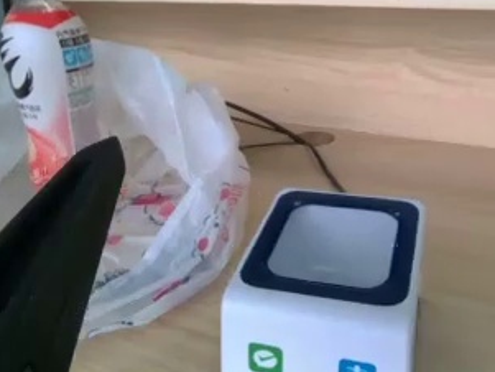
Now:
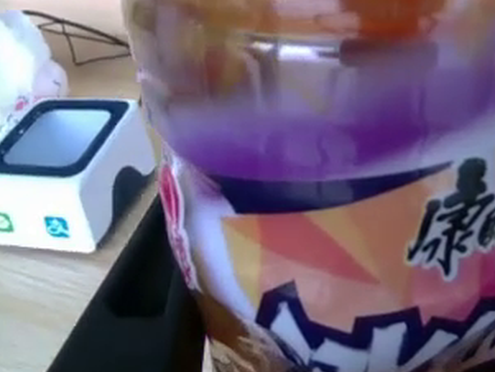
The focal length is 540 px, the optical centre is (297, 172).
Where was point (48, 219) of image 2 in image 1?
[346, 364]
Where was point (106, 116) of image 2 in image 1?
[390, 220]
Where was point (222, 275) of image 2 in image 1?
out of view
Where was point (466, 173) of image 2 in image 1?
out of view
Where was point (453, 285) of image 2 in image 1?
out of view
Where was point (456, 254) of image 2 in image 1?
out of view
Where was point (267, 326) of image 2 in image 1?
out of view
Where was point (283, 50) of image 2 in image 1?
out of view
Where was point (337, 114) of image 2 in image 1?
out of view
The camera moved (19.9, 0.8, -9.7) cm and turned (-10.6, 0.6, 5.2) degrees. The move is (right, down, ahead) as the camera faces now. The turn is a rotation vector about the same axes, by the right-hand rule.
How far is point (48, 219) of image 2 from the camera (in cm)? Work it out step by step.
Match in image 1: (346, 364)
Lens distortion: small
With the camera's turn undone = (346, 364) rotated by (10.6, -0.6, -5.2) degrees = (350, 253)
Shift in x = 350 - 48 = 302 px
Pixels from centre = 350 - 297 = 53 px
Depth = (focal length · move right - pixels from centre · move ahead) / shift = (540 · 19.9 - 53 · (-9.7)) / 302 = (10746 - (-514.1)) / 302 = 11260.1 / 302 = 37.3 cm
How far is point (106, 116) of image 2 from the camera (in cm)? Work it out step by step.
Match in image 1: (390, 220)
Lens distortion: small
With the camera's turn undone = (390, 220) rotated by (10.6, -0.6, -5.2) degrees = (384, 112)
Shift in x = 384 - 106 = 278 px
Pixels from centre = 384 - 297 = 87 px
Depth = (focal length · move right - pixels from centre · move ahead) / shift = (540 · 19.9 - 87 · (-9.7)) / 278 = (10746 - (-843.9)) / 278 = 11589.9 / 278 = 41.7 cm
